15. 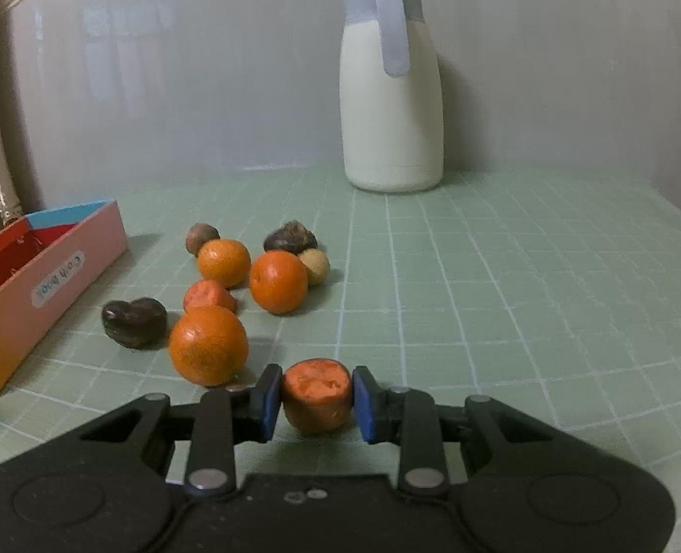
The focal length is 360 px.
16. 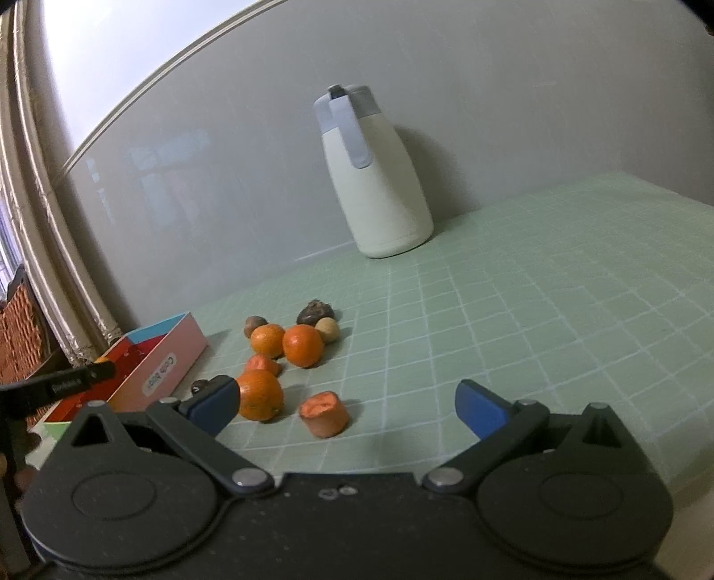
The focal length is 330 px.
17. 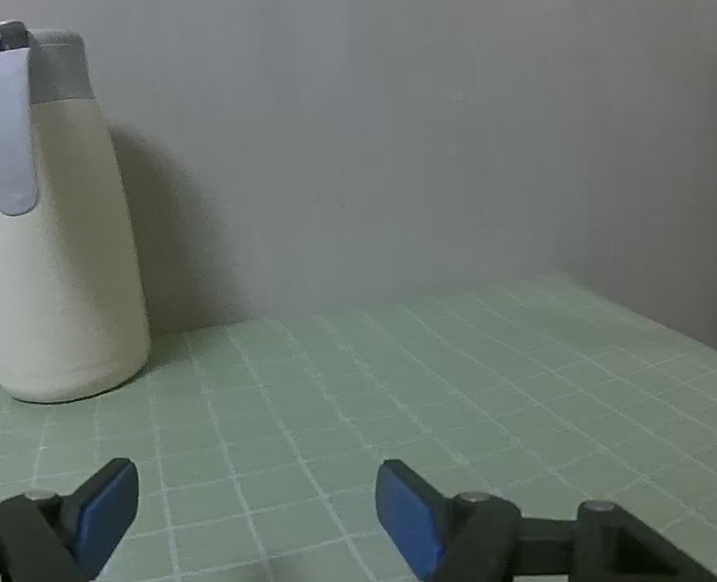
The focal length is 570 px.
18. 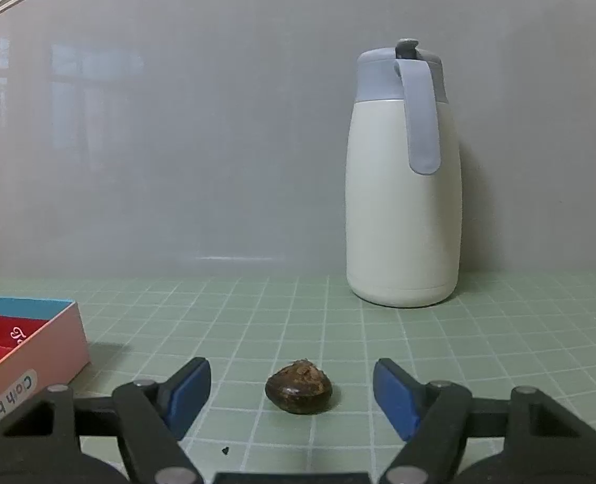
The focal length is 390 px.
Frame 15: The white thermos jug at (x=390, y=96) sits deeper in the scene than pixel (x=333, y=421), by 23.6 cm.
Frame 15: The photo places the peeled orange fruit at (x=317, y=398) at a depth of 12.4 cm.
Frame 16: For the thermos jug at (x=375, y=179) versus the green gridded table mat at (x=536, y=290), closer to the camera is the green gridded table mat.
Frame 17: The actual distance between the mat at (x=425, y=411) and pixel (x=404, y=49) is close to 36.0 cm.
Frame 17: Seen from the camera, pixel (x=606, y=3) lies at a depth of 60.5 cm.
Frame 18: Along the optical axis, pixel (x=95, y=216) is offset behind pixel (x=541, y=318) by 21.9 cm.
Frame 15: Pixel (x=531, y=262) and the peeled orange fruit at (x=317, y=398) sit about 23.0 cm from each other.
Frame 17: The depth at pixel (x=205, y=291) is 50.7 cm.
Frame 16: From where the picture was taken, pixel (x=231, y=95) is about 52.7 cm away.
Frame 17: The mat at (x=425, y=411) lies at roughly 34.0 cm from the camera.
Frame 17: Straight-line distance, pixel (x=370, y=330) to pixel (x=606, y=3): 51.4 cm.
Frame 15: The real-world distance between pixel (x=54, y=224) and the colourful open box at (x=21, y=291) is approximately 19.3 cm.
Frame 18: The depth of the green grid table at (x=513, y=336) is 31.3 cm.
